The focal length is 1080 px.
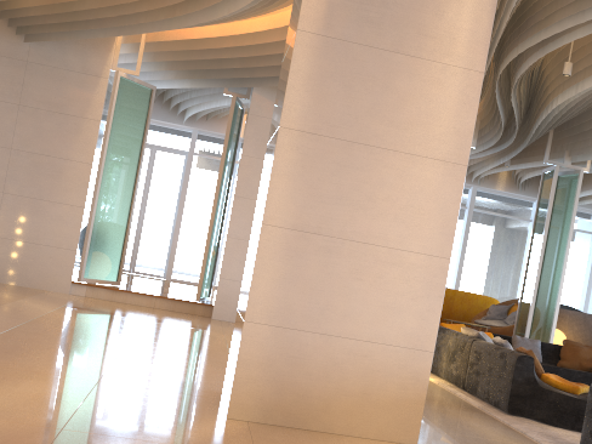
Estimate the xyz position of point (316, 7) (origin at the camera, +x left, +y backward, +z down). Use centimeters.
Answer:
(-14, -698, -136)

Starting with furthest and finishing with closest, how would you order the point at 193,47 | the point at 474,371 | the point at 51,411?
the point at 193,47, the point at 474,371, the point at 51,411

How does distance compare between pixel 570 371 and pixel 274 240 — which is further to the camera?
pixel 570 371

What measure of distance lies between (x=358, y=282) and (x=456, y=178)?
94 cm

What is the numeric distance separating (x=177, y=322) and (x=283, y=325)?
7.86 m

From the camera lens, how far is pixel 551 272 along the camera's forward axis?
1771cm

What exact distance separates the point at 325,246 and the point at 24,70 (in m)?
10.7

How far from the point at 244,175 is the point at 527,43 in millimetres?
6892

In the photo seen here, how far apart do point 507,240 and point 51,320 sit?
589 inches

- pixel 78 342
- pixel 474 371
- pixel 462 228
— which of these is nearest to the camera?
pixel 78 342

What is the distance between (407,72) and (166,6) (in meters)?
6.65

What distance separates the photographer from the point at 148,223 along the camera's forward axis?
2402cm

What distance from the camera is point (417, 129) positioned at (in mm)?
7020

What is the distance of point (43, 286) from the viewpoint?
16522mm

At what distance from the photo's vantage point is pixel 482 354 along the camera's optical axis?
10785 mm

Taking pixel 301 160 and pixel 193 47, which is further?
pixel 193 47

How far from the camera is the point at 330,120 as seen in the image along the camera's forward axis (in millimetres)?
6975

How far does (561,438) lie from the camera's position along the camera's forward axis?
27.9 ft

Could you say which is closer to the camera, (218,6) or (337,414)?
(337,414)

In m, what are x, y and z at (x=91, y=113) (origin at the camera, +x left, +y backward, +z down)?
(2.97, -16.63, -1.58)

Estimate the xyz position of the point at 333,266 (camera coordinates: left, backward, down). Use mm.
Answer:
(-238, -6951, 285)

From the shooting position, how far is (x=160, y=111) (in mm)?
23565

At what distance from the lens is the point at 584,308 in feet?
80.6
